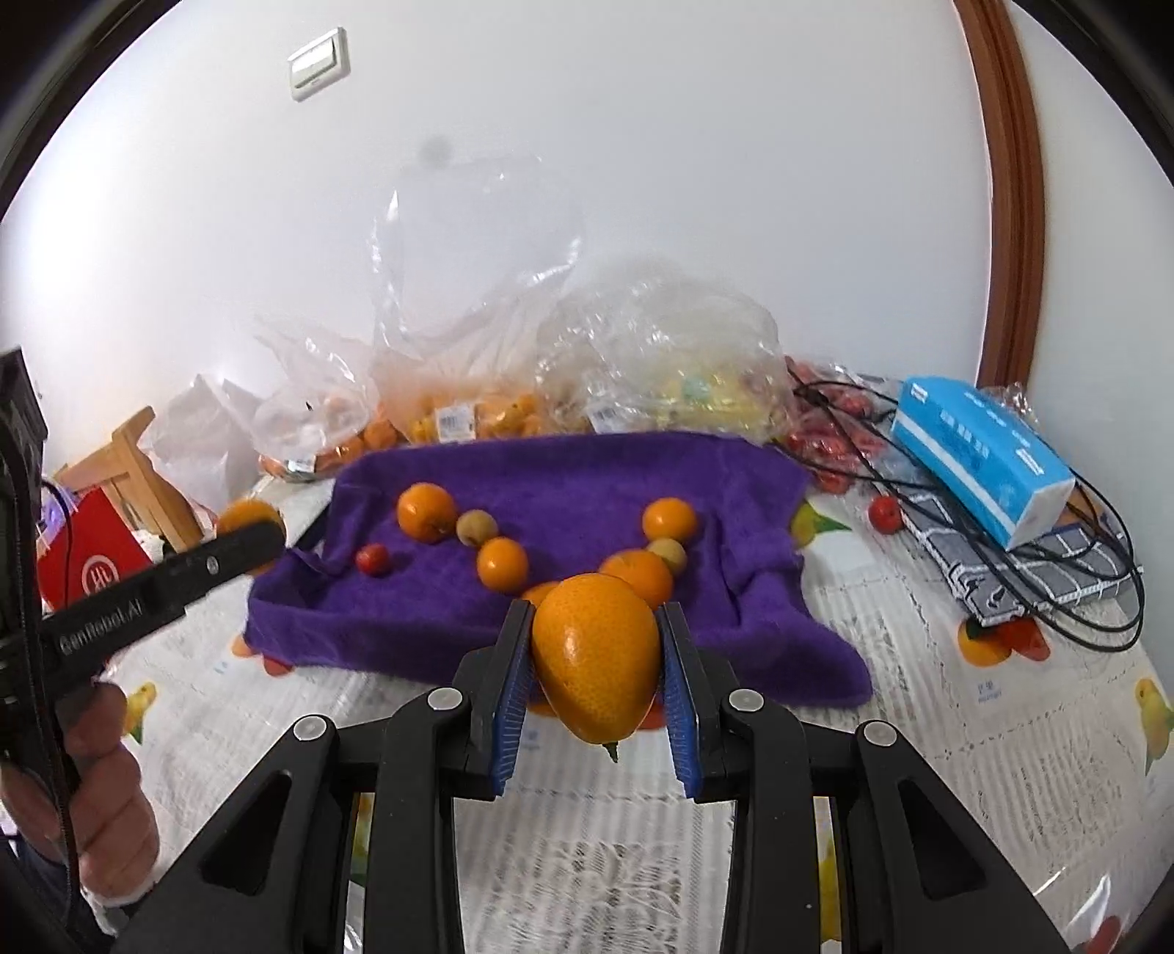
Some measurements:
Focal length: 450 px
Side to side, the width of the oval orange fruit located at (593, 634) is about 4 centimetres.
